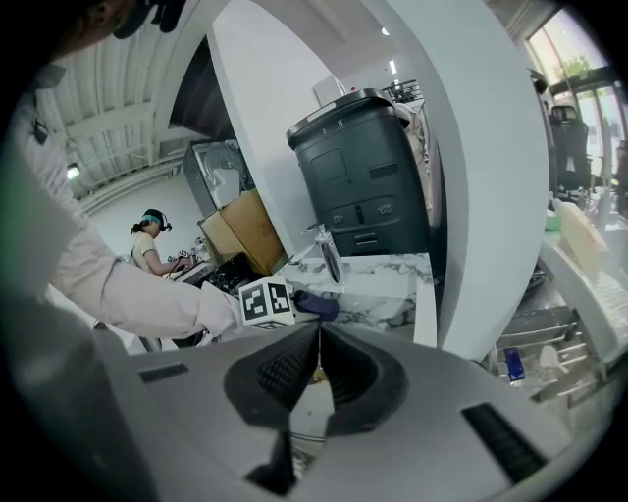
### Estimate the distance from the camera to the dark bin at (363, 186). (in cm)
58.1 cm.

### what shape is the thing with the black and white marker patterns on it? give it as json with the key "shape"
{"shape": "cube"}

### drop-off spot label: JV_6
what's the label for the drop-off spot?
JV_6

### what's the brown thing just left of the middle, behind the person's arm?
a cardboard box

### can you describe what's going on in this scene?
a gripper is pointed at a small marble-patterned surface with a faucet, inside a bright room with white walls. someone in light clothing is close by on the left, and another person wearing headgear is working further back. there's a window on the right side.

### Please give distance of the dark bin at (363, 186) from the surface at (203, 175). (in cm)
148.2 cm.

